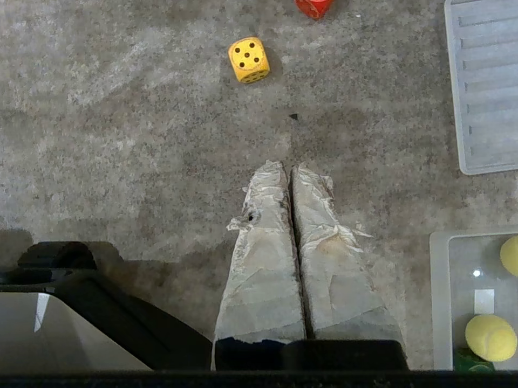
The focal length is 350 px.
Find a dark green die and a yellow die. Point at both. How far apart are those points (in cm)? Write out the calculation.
Dark green die: pixel (472, 361), depth ≈ 51.7 cm
Yellow die: pixel (249, 60), depth ≈ 49.8 cm
Gap in the image plane ≈ 55.9 cm
Depth gap = 51.7 − 49.8 = 1.9 cm
Total distance = √(gap in the image plane² + depth gap²) = √(55.9² + 1.9²) = 55.9 cm
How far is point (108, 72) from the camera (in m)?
0.561
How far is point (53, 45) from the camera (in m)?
0.563
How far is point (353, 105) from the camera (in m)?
0.541
